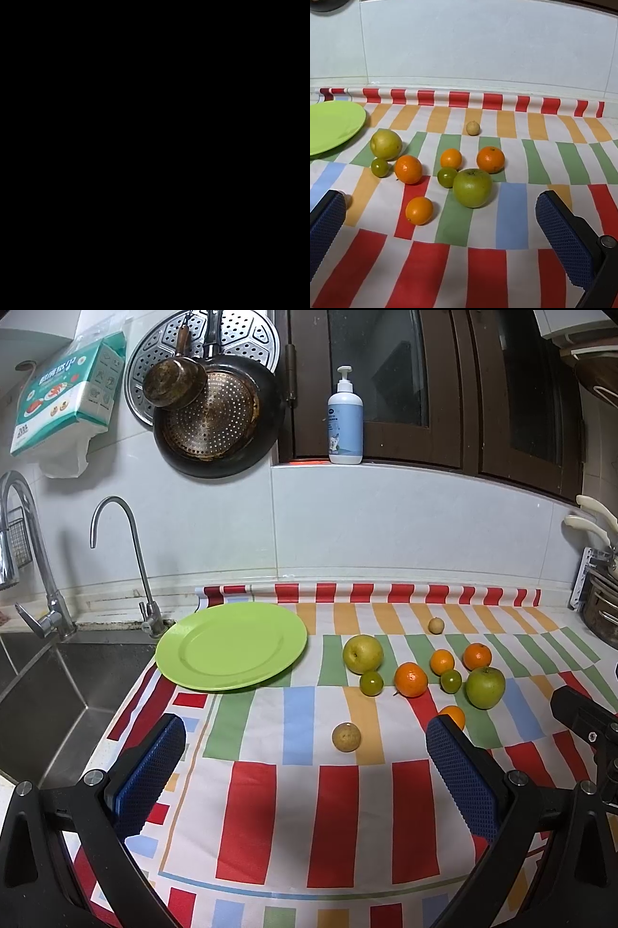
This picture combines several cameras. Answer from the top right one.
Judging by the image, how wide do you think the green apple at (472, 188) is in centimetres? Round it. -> 5
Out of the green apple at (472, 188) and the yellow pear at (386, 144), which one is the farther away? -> yellow pear
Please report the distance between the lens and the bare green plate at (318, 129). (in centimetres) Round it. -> 45
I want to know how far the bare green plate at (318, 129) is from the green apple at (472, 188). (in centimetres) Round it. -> 36
